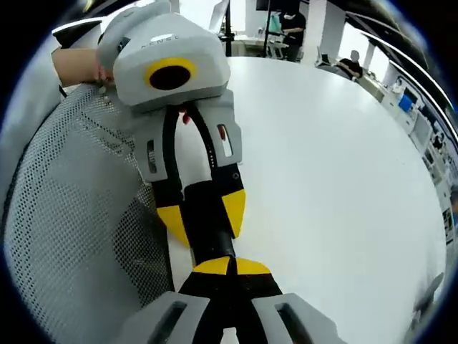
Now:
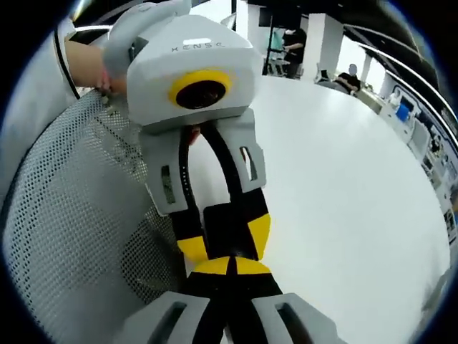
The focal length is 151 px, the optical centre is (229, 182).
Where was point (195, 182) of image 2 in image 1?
[185, 162]
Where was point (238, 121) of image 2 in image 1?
[218, 101]
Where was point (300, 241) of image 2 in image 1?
[289, 223]
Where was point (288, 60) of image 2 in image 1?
[287, 43]
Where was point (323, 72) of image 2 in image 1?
[323, 56]
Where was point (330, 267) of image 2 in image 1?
[319, 251]
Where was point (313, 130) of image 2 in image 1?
[309, 112]
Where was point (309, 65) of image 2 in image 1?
[309, 49]
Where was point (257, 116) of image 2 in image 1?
[251, 98]
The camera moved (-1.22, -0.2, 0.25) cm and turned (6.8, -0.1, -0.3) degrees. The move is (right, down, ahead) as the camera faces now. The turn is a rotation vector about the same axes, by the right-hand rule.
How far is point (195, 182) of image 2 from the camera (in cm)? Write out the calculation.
Match in image 1: (185, 162)
Lens distortion: small
Without the rotation = (185, 162) rotated by (-6.8, 0.1, 0.3) degrees = (186, 180)
Shift in x = 186 − 195 = -9 px, too small to triangulate
Depth by eye ≈ 19.2 cm
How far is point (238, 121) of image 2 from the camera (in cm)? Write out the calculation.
Match in image 1: (218, 101)
Lens distortion: too large to triangulate
Depth by eye ≈ 10.5 cm
